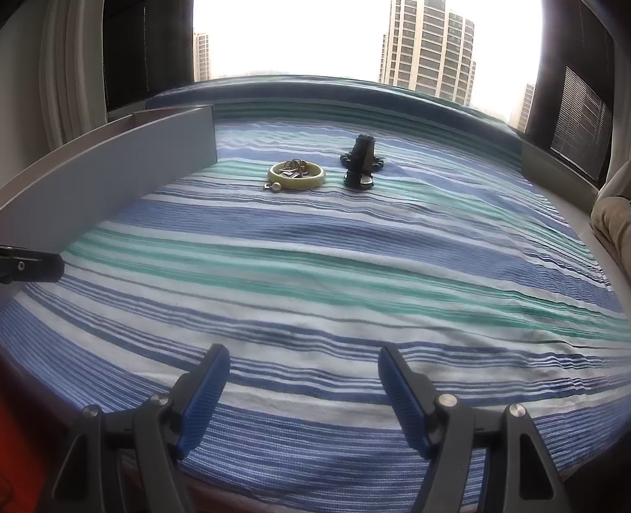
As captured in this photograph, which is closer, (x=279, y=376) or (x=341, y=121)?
(x=279, y=376)

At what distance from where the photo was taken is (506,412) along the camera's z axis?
0.059 meters

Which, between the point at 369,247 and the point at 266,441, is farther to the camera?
the point at 369,247

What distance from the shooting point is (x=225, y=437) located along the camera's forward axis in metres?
0.103

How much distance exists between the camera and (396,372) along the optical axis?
0.088 m

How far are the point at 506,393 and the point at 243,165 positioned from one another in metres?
0.413

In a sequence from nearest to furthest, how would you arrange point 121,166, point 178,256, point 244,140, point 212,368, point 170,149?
1. point 212,368
2. point 178,256
3. point 121,166
4. point 170,149
5. point 244,140

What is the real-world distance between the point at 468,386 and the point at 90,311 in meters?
0.289

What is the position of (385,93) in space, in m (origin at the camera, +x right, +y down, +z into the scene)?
(0.191, -0.441, 0.582)

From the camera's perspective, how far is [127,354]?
13.0cm

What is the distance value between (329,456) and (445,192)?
1.206ft

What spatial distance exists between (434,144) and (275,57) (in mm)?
574

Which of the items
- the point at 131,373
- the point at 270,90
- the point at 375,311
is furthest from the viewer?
the point at 270,90

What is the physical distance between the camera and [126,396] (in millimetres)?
108

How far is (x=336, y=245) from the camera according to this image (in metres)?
0.231

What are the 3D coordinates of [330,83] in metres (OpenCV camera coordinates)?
(0.047, -0.475, 0.597)

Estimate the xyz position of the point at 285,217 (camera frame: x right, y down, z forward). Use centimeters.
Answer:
(-3.0, -4.0, 26.1)

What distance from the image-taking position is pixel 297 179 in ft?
0.999

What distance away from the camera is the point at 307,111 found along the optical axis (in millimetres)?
628

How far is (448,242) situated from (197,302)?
24.4 centimetres

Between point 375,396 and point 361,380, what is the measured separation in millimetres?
13

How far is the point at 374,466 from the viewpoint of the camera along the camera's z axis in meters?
0.097
